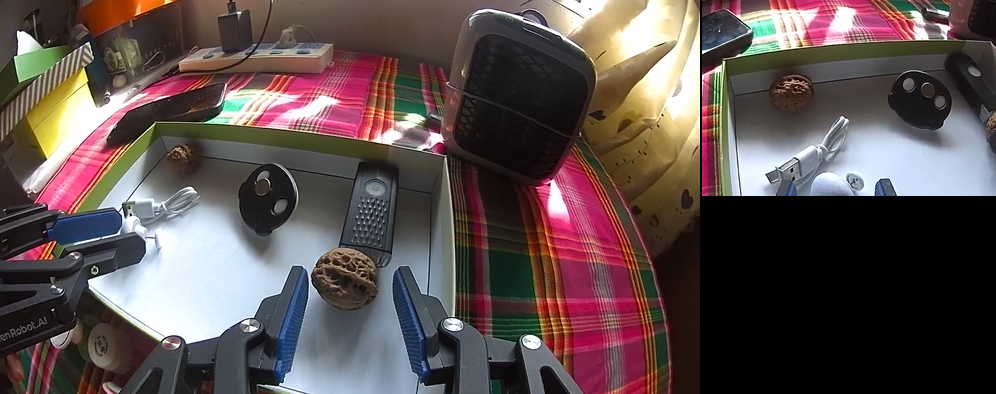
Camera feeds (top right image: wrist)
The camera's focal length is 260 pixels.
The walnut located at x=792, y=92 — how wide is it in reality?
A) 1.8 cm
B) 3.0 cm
B
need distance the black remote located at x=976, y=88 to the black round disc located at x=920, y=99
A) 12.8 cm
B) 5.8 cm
B
